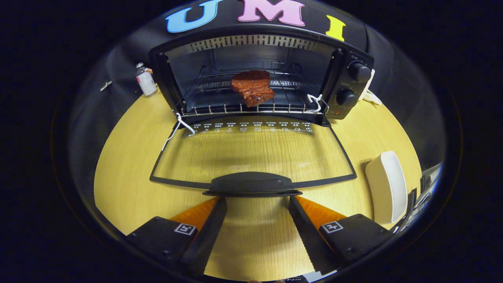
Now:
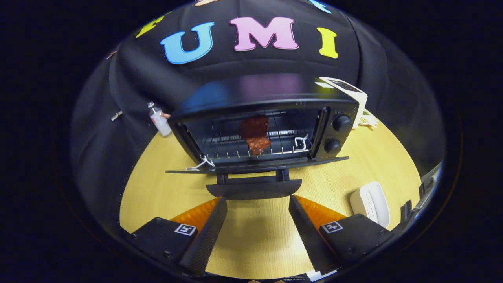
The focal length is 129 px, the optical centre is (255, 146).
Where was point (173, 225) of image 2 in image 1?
on the gripper
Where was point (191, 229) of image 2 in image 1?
on the gripper
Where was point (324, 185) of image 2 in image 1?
[335, 149]
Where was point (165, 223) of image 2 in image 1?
on the gripper
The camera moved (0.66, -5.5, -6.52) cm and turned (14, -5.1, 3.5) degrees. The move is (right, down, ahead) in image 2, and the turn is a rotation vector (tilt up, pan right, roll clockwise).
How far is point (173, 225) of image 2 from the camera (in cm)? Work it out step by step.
Same point in image 1: it moves with the camera, so can't triangulate
Estimated depth ≈ 6.2 cm
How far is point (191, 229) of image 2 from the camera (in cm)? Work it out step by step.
Same point in image 1: it moves with the camera, so can't triangulate
Estimated depth ≈ 6.4 cm
